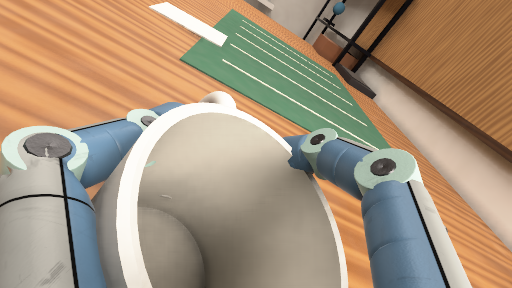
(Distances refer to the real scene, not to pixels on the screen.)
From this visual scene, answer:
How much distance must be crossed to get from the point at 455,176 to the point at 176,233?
1.214m

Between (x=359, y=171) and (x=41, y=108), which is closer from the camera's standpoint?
(x=359, y=171)

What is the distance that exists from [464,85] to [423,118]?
22.4 centimetres

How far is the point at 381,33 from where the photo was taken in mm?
1906

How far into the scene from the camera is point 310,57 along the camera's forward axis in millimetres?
1727

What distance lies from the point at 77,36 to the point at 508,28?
1507mm

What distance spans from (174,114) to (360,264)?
0.370 m

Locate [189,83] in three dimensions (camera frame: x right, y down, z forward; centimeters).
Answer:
(-12.8, -11.6, 49.8)

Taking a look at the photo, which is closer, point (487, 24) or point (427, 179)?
point (427, 179)

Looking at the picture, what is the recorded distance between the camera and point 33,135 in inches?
2.57

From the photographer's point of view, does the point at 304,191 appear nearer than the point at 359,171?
No

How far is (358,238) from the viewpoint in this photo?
40.1 cm

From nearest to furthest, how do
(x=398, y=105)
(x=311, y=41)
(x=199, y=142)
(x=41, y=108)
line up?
(x=199, y=142) → (x=41, y=108) → (x=398, y=105) → (x=311, y=41)

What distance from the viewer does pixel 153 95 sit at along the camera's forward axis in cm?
40.2

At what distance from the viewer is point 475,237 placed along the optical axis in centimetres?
70.2

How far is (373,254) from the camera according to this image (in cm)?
6.2

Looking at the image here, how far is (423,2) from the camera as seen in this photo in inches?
65.95

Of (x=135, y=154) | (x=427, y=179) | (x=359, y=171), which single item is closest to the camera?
(x=135, y=154)

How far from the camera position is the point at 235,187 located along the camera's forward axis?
13.2 cm

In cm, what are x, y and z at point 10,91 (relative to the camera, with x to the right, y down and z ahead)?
(-25.4, -5.4, 26.8)

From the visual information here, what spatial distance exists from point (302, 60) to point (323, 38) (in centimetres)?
95.0

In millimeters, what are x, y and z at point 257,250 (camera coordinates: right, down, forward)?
(1, 53, 130)

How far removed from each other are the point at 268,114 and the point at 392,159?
516 millimetres
